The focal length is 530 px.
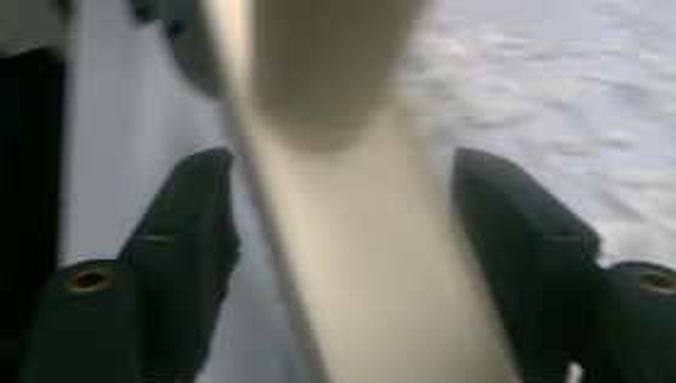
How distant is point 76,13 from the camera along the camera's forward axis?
244mm

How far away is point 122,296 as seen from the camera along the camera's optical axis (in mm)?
65

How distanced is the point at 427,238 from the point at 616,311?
0.027 m

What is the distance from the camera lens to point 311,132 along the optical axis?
89 millimetres

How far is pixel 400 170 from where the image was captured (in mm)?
89

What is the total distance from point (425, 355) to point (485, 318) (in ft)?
0.038

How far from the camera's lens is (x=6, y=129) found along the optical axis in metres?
0.243

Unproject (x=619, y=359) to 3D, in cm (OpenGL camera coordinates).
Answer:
(3.3, -2.0, -6.5)

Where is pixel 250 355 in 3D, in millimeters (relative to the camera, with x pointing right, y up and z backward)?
(-29, -54, -174)

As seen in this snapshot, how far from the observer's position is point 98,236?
0.613 feet

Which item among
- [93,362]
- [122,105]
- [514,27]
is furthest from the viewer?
[514,27]

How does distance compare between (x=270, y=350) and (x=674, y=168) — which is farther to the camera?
(x=674, y=168)

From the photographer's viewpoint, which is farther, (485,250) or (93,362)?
(485,250)

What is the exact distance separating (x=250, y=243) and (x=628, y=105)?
0.638 ft

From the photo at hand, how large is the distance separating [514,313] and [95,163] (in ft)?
0.571

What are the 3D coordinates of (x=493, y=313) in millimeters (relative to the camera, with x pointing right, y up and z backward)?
(24, -19, -84)

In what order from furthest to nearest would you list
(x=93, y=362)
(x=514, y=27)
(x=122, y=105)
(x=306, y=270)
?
1. (x=514, y=27)
2. (x=122, y=105)
3. (x=306, y=270)
4. (x=93, y=362)

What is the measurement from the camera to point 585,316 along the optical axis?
0.248ft

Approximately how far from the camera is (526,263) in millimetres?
79

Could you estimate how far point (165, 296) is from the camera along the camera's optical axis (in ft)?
0.241

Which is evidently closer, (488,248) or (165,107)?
(488,248)

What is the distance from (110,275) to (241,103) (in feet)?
0.125
